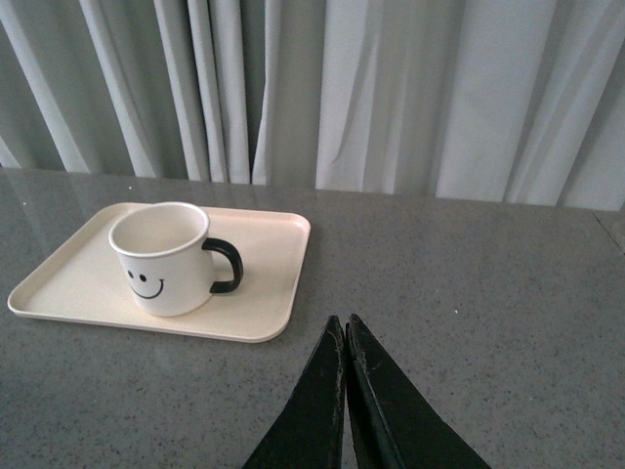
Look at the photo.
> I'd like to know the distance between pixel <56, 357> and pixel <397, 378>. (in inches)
15.5 inches
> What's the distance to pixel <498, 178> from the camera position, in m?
0.567 metres
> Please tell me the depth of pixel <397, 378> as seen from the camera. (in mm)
74 millimetres
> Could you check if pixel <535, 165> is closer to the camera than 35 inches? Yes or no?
Yes
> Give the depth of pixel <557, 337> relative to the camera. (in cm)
38.0 centimetres
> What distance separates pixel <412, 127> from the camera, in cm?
56.2 centimetres
